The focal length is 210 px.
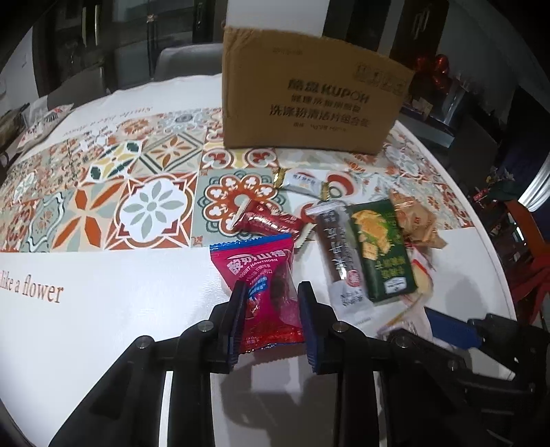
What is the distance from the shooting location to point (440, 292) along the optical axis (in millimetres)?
166

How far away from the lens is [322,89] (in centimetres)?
19.0

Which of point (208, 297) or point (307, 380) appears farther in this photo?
point (208, 297)

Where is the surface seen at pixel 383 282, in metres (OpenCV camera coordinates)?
(0.085, 0.038, 0.144)

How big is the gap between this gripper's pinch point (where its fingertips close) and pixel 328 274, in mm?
57

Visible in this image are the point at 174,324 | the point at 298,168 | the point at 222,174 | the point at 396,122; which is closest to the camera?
the point at 174,324

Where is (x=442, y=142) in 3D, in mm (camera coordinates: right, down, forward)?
(2347, -1267, 2003)

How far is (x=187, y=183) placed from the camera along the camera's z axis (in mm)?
206

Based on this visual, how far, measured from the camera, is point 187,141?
252 millimetres

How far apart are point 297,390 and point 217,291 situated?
0.092 m

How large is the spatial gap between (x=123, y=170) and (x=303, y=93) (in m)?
0.234

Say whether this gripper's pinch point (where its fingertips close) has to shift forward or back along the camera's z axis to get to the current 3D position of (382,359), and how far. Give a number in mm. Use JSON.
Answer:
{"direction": "back", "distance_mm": 69}

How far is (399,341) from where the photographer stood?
0.209 feet

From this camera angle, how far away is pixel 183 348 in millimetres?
66

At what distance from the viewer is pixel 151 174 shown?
0.686 ft

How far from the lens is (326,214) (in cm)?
18.0

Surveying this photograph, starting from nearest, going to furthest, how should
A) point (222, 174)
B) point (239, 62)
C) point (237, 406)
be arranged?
point (237, 406) < point (239, 62) < point (222, 174)

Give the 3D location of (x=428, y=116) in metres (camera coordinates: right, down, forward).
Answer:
(2.031, -1.539, 1.874)

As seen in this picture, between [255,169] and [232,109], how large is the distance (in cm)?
7.3

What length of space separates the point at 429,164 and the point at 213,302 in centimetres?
45.0

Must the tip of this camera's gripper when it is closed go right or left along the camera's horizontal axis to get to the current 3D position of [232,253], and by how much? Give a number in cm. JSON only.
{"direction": "left", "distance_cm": 2.4}

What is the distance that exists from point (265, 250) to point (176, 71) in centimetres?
69.1

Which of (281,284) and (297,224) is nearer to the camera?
(281,284)

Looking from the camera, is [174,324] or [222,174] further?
[222,174]

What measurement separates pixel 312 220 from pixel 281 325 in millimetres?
113

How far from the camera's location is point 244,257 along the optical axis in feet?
0.408

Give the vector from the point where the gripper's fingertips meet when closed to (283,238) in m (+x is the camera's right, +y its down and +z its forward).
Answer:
(0.007, -0.032, 0.006)
